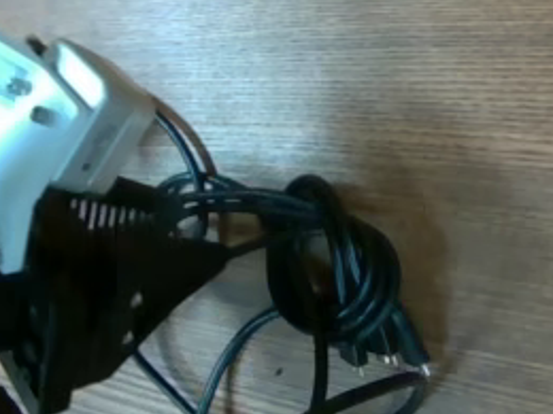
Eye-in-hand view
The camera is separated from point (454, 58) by 304 mm.
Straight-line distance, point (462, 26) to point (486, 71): 23 mm.
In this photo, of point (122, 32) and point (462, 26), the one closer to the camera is point (462, 26).
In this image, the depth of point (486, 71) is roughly 297 mm.
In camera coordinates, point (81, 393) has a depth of 419 mm.
